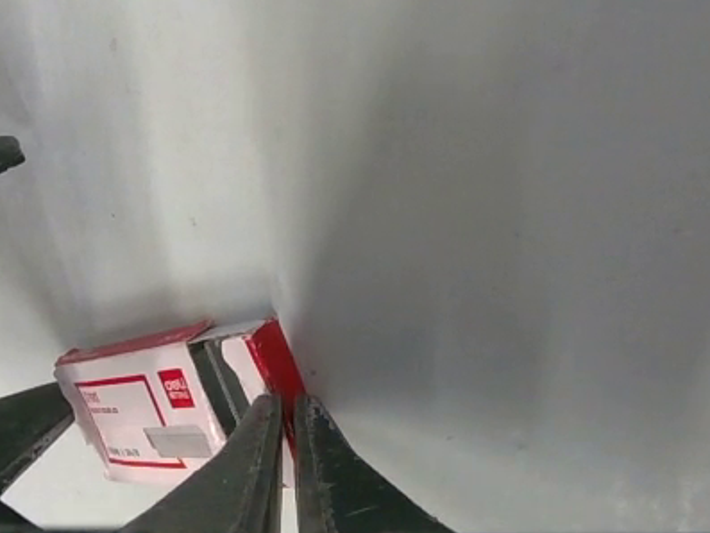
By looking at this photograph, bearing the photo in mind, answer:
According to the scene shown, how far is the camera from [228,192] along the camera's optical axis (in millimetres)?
144

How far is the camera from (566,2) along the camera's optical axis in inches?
3.74

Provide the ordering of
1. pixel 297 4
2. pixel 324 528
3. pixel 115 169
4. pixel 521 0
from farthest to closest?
pixel 115 169 > pixel 297 4 > pixel 521 0 > pixel 324 528

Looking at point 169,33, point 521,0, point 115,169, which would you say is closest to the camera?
point 521,0

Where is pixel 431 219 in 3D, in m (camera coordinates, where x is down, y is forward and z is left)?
(-0.008, 0.117, -0.012)

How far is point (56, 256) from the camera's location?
19.8 cm

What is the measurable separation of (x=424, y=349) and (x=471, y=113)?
0.04 meters

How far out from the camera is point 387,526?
3.07 inches

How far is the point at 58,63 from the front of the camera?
165mm

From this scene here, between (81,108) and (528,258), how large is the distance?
113mm

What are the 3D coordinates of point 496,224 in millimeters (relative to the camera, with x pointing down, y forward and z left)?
(-6, 111, -21)

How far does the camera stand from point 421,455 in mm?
136

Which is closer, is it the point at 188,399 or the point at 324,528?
the point at 324,528

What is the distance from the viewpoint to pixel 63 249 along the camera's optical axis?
194 mm

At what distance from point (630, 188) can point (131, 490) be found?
7.34 inches

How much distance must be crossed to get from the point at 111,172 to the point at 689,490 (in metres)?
0.14

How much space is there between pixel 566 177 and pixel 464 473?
0.06m

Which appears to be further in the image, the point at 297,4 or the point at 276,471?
the point at 297,4

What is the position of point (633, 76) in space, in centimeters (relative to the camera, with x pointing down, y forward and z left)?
(-2.4, 9.3, -3.5)

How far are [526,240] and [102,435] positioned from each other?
13.7 cm

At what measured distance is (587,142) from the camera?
9.9cm

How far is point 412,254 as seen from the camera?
0.400ft
